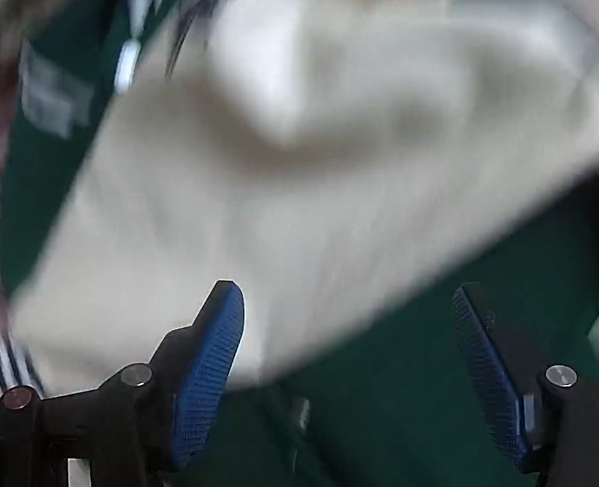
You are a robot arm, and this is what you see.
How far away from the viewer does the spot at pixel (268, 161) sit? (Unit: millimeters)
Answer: About 220 mm.
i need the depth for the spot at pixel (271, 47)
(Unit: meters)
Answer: About 0.197 m.
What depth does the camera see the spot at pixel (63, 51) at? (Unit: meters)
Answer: About 0.276 m.
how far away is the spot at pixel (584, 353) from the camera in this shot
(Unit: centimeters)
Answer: About 17.3 cm.
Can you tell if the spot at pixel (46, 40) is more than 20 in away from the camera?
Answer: No.
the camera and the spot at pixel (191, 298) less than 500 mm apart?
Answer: Yes.
